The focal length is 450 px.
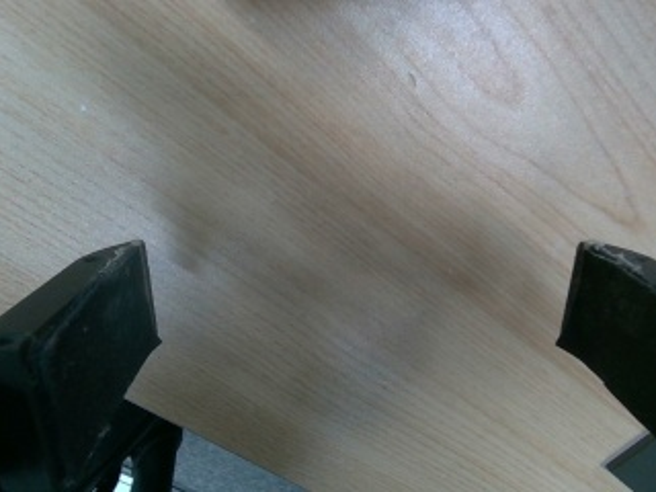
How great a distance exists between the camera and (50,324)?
5.3 centimetres

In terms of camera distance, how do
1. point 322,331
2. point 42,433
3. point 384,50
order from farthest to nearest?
point 322,331
point 384,50
point 42,433

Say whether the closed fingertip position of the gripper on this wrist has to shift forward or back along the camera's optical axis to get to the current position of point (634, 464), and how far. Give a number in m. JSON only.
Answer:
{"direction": "forward", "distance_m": 0.021}

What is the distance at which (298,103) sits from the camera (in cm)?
9.4

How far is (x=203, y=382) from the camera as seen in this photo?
118 mm

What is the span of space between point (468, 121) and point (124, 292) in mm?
77

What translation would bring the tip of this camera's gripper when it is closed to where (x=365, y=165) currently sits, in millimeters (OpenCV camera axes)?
(-2, -27, -13)

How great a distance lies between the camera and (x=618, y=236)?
0.109 meters

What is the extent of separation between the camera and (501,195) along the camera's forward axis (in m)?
0.104

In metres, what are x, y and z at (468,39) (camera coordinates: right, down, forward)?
(0.029, -0.043, 0.091)

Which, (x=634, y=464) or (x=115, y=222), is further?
(x=634, y=464)

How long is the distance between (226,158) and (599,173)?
0.282ft

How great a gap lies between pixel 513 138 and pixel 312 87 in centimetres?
4.6

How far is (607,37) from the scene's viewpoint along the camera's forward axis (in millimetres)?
93

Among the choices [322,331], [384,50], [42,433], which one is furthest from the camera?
[322,331]

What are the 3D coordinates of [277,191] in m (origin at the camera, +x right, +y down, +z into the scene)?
(-0.011, -0.012, 0.101)

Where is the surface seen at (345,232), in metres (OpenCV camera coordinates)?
(0.004, -0.003, 0.105)

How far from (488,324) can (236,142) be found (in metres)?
0.078

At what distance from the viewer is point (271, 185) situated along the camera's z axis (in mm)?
100

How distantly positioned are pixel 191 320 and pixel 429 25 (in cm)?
8.6

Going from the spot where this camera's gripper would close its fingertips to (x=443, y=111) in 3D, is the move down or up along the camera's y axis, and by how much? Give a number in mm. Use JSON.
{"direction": "up", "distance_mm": 38}

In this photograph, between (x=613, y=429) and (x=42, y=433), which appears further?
(x=613, y=429)

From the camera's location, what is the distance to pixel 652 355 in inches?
2.54

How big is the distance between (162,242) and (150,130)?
2.6 centimetres

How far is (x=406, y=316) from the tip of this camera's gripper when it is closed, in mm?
14

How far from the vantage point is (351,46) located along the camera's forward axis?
0.091 metres

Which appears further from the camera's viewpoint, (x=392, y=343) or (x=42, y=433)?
(x=392, y=343)
